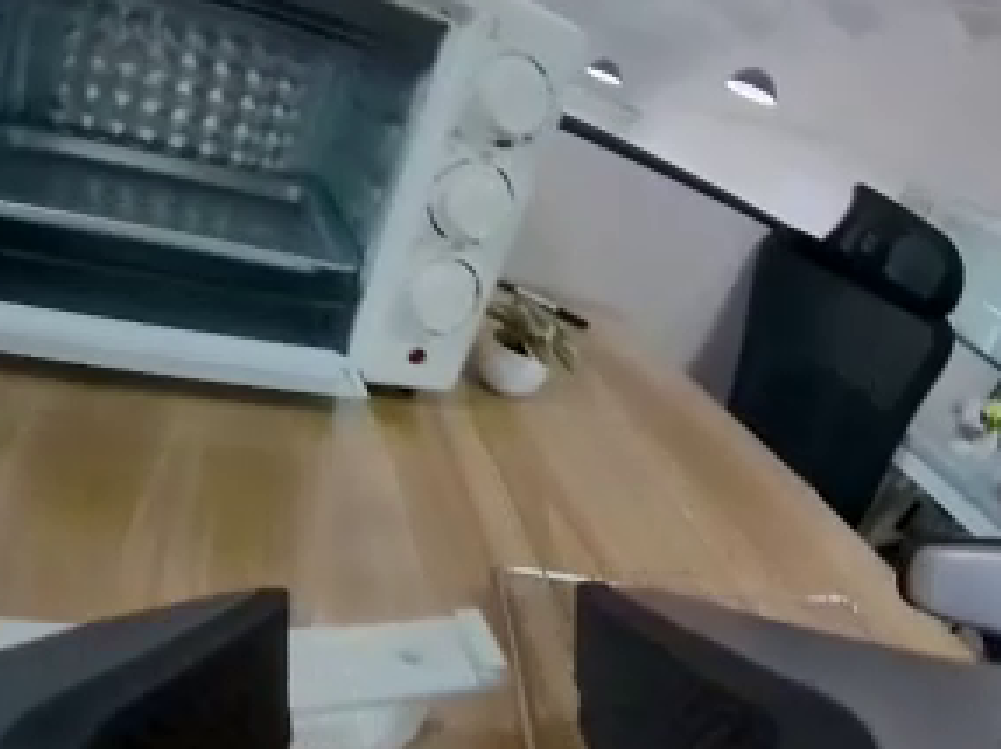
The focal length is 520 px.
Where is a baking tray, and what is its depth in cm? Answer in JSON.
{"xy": [8, 173], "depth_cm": 32.0}
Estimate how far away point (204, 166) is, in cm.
44.8
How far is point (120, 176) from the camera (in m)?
0.388
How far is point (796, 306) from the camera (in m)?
0.881
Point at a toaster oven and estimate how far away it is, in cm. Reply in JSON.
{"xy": [117, 117], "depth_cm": 42.1}
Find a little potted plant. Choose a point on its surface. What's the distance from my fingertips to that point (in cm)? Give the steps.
Where the fingertips would meet: at (471, 577), depth: about 11.0 cm
Little potted plant: at (530, 341), depth: about 41.1 cm
Forward = object depth - fingertip depth = 41.1 - 11.0 = 30.1 cm
Right of the fingertips: about 6.7 cm
Down from the fingertips: about -4.9 cm
Distance = sqrt(forward^2 + right^2 + down^2) = sqrt(30.1^2 + 6.7^2 + (-4.9)^2) = 31.2 cm
